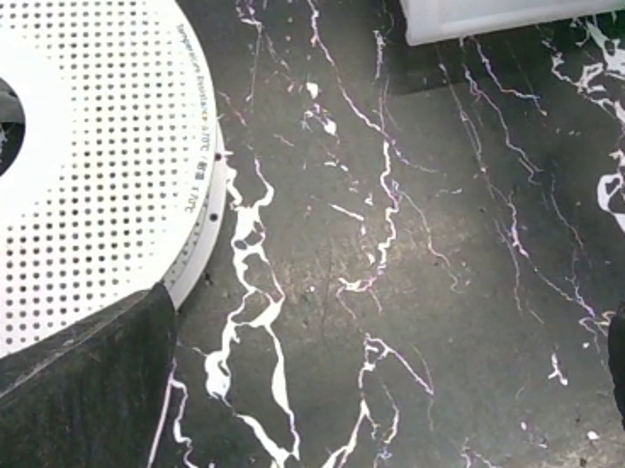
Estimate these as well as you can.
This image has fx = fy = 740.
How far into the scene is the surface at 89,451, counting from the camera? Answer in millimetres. 114 mm
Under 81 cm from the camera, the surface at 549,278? yep
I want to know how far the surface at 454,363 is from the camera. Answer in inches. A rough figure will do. 14 in
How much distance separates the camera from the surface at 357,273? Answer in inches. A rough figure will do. 14 in
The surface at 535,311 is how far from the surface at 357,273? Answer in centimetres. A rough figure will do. 9 cm
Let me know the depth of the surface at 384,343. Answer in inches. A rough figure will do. 14 in
